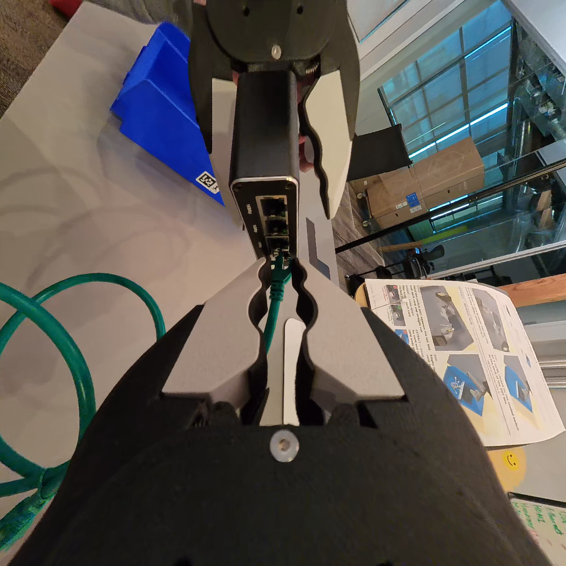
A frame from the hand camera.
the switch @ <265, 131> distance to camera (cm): 9.5
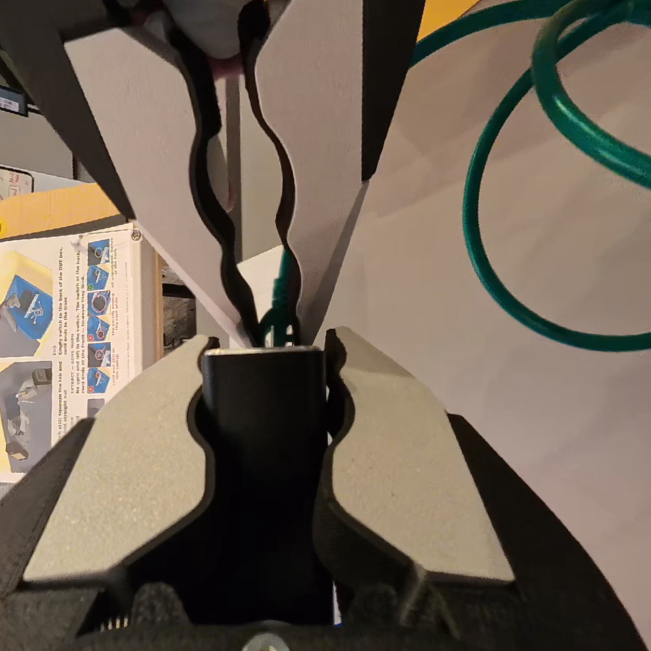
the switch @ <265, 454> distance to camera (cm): 8.5
